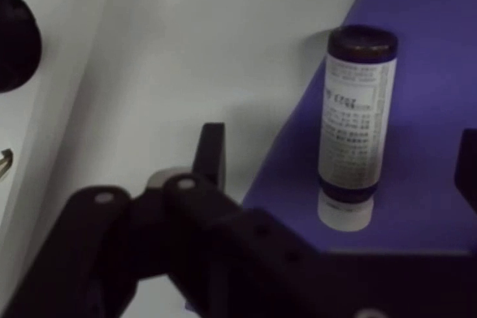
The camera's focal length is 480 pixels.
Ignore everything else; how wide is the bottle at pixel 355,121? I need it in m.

0.024 metres

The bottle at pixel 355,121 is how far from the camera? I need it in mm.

167 millimetres

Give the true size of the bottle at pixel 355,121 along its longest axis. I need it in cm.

8.1 centimetres

